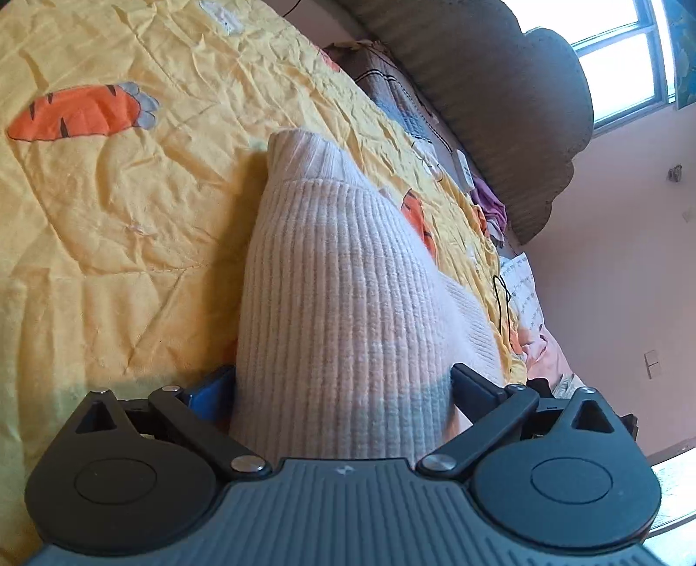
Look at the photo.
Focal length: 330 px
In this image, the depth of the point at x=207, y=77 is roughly 18.7 centimetres.
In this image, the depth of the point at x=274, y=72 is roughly 26.0 centimetres.
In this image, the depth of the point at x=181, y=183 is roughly 15.1 centimetres.
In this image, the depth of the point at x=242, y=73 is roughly 22.0 centimetres.
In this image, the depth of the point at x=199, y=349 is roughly 13.4 centimetres.
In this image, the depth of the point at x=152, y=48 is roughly 15.1 centimetres.
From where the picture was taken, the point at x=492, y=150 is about 135.4 centimetres away.
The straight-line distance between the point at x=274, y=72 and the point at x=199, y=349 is 26.8 centimetres.
